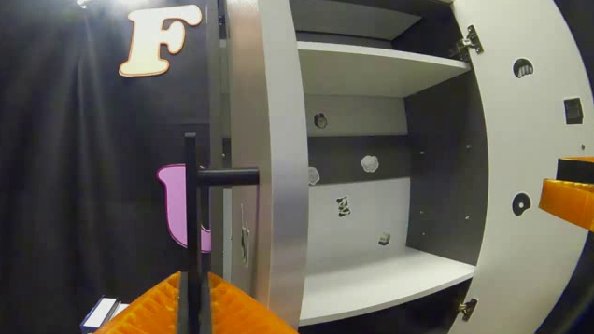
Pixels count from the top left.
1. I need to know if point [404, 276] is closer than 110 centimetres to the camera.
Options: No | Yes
Yes
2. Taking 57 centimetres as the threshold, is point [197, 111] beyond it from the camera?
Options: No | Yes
Yes
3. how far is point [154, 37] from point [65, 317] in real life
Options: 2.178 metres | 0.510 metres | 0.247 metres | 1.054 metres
1.054 metres
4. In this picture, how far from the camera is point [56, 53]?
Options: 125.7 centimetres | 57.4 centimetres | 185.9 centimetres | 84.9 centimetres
57.4 centimetres
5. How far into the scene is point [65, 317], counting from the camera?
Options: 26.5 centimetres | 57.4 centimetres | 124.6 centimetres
57.4 centimetres
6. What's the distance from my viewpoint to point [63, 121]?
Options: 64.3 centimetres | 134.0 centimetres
64.3 centimetres
